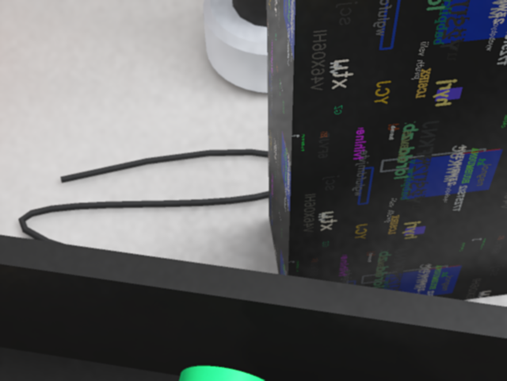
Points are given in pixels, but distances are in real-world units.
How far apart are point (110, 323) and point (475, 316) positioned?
13.3cm

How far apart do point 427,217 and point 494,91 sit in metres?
0.07

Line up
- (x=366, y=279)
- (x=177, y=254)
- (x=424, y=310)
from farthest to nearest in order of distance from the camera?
(x=177, y=254), (x=366, y=279), (x=424, y=310)

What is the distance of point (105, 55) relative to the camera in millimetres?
451

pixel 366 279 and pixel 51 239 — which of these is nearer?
pixel 366 279

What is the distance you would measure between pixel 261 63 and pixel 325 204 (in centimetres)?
14.7

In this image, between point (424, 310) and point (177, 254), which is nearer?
point (424, 310)

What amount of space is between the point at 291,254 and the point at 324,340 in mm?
37

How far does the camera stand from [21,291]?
296 millimetres

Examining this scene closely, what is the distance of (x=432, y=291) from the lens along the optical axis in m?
0.34

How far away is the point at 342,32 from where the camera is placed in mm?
218

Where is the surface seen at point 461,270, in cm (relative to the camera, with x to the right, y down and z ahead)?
(8.5, 3.3, 33.1)

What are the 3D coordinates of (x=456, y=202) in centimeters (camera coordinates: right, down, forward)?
(7.3, 0.4, 29.1)

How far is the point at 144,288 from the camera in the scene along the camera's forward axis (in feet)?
0.91

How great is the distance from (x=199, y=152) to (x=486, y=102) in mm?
182

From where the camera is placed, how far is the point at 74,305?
297mm

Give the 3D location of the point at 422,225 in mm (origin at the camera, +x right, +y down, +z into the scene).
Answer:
(63, 13, 300)

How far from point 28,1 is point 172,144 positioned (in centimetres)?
14.5

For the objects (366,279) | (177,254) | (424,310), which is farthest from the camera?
(177,254)

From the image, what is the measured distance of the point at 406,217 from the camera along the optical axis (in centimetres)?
29.4

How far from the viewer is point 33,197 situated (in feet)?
1.29

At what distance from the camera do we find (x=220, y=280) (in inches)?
10.84
